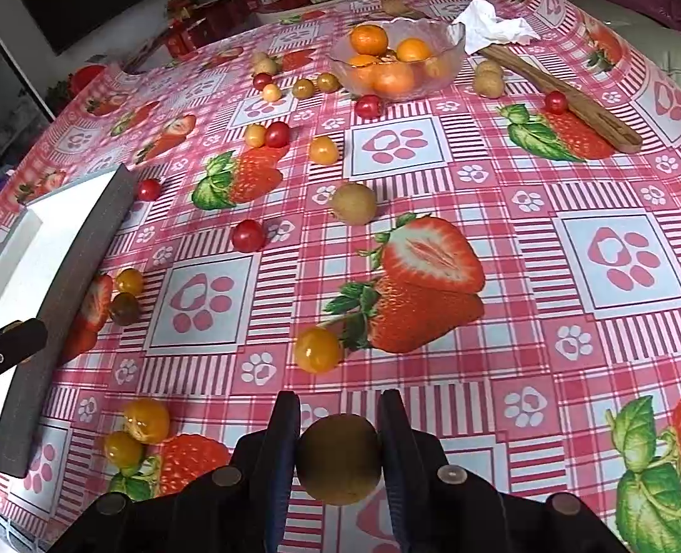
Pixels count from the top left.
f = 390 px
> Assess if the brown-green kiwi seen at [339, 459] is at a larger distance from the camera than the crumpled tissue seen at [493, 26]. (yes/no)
no
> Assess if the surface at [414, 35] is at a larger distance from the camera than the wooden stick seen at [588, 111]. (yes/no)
yes
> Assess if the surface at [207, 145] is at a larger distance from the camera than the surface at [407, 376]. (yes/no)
yes
